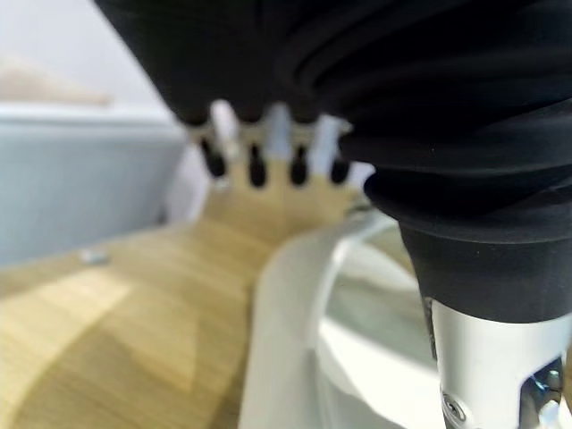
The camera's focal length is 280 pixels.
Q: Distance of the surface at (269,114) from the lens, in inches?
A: That's 4 in.
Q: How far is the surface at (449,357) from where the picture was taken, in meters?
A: About 0.09 m from the camera.
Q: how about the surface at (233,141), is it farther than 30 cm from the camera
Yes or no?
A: no
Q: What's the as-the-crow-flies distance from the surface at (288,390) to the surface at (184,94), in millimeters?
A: ~131 mm
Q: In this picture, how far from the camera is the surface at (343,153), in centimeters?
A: Approximately 7 cm.
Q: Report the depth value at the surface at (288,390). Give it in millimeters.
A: Maybe 133 mm.
